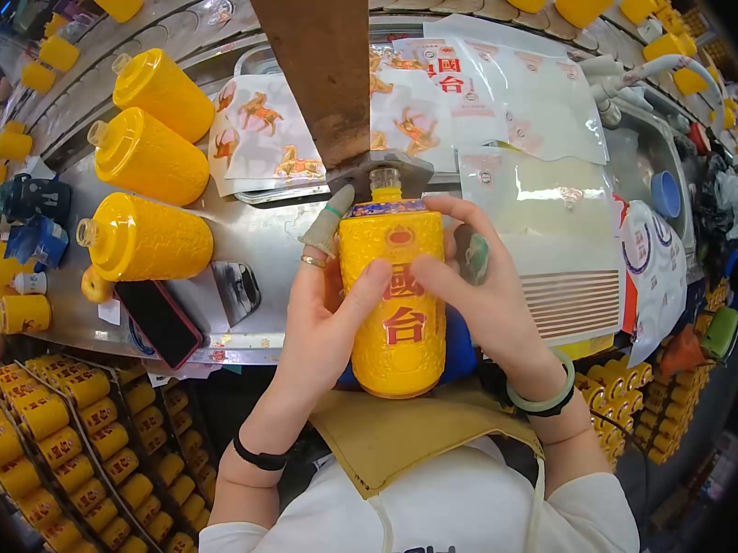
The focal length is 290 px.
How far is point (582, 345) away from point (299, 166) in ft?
1.573

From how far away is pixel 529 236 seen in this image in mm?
320

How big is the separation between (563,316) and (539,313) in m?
0.049

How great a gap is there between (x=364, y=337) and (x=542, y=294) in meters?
0.255

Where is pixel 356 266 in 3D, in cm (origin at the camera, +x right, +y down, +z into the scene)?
(-0.9, -0.7, 20.7)

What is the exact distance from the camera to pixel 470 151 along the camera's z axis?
0.314 m

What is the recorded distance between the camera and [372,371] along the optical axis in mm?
226

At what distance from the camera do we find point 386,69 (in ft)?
1.046

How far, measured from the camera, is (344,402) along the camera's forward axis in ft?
0.915

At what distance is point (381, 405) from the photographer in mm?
254

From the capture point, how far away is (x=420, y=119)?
32.3cm

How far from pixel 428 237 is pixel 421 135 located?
194mm

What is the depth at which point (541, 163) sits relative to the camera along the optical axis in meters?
0.323

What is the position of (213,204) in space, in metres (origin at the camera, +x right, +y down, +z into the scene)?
(-0.210, -0.097, 0.334)

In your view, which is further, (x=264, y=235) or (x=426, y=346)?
(x=264, y=235)

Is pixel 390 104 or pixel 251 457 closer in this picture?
pixel 251 457

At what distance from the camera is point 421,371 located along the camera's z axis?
0.221m

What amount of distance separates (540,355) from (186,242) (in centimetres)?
36.6

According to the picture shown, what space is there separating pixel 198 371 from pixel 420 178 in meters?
0.679

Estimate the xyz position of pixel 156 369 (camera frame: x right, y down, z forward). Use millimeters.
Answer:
(-574, 261, 584)

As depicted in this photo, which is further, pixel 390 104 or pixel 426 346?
pixel 390 104
